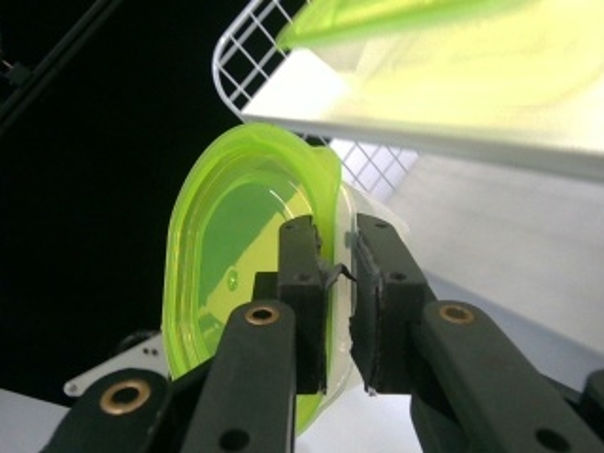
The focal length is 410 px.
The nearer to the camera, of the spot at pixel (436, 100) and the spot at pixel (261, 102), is the spot at pixel (436, 100).
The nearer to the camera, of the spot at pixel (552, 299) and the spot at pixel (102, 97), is the spot at pixel (552, 299).
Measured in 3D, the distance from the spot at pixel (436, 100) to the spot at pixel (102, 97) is 104.9 cm.
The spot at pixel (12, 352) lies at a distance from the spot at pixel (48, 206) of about 44.6 cm.
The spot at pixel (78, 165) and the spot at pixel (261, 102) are 90.8 cm apart.
